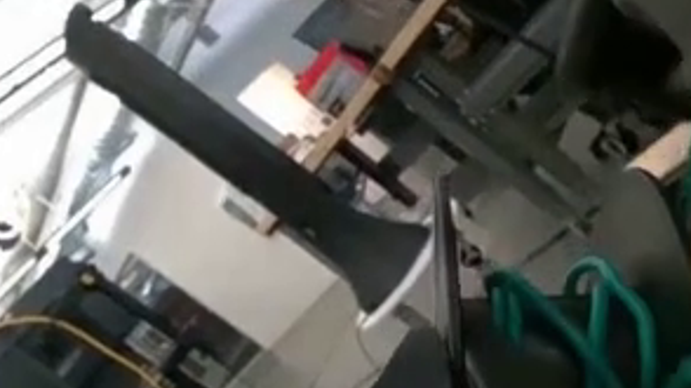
**How far does point (548, 379) lie from the point of view of this shot?**
0.08 m

**How far does point (553, 266) lie from the point of view of this shot?**
2.72 m

**How far does point (78, 328) lie from the point of view of this shot?**
2.40 m

**How far does point (421, 69) lie from the point of view of this shot?**
2.45 m

**How far does point (616, 222) lie from the point of view of this shot?**
0.13 m

**How far does point (407, 264) lie from the point of view of this shot?**
1.73 m

**Along the viewing direction, how far away is point (433, 1)?**
2.22 m

